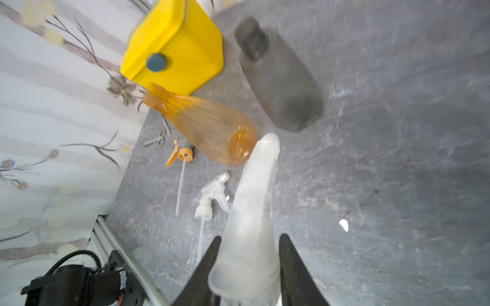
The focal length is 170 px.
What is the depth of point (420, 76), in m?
0.209
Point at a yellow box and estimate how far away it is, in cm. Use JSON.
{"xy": [176, 41], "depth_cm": 36.7}
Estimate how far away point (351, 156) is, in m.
0.226
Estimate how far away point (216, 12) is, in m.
0.573
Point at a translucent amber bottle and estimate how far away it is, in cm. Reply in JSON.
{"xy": [215, 126], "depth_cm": 25.7}
